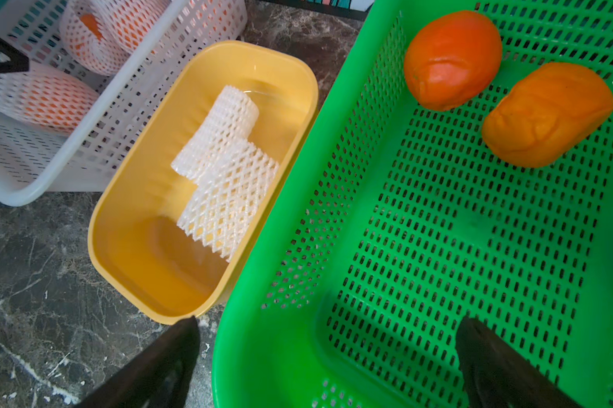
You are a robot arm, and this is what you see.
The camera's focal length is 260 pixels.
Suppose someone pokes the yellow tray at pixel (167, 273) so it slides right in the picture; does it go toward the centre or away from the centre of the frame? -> toward the centre
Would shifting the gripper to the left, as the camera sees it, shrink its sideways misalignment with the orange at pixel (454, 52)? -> no
